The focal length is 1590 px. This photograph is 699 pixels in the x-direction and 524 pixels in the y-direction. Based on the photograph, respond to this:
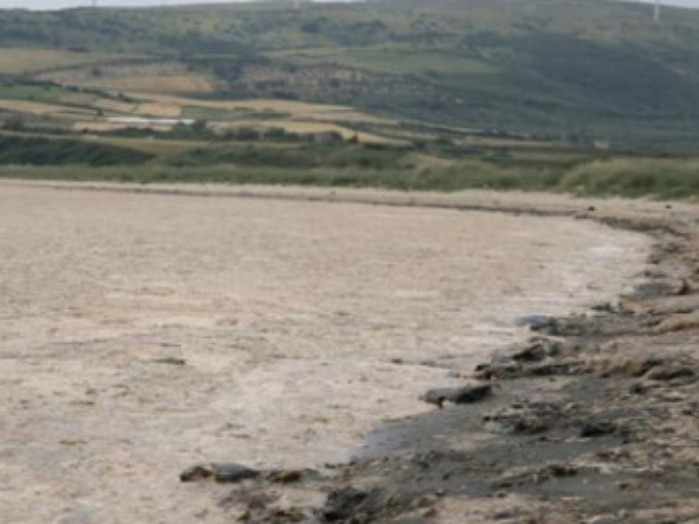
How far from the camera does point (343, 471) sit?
884 centimetres

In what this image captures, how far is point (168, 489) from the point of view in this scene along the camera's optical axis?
27.4ft

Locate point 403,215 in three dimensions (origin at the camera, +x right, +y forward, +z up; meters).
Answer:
(1.31, 40.52, 1.15)

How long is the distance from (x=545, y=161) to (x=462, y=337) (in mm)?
57357

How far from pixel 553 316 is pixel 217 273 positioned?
19.1 feet

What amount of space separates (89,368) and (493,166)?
51.9 metres

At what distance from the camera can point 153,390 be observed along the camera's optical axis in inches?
450

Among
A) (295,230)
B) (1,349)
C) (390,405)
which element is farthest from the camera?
(295,230)

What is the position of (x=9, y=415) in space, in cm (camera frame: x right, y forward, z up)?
(-223, 1028, -101)

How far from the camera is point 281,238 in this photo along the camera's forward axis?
29670 millimetres

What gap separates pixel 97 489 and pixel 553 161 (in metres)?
64.8

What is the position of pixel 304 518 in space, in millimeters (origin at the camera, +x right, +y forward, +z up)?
(-222, 7805, -1264)

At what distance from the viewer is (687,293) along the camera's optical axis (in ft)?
60.1

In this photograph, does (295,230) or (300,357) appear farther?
(295,230)

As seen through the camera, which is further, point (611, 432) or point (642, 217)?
point (642, 217)

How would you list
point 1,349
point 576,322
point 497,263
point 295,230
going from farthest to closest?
point 295,230 → point 497,263 → point 576,322 → point 1,349

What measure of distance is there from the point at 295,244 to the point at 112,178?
42416 mm

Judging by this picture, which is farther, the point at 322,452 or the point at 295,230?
the point at 295,230

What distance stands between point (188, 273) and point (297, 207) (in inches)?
939

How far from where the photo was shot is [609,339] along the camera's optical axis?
14.3 metres

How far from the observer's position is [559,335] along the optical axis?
1495cm

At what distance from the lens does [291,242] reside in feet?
93.6

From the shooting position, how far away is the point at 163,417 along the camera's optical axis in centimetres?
1041
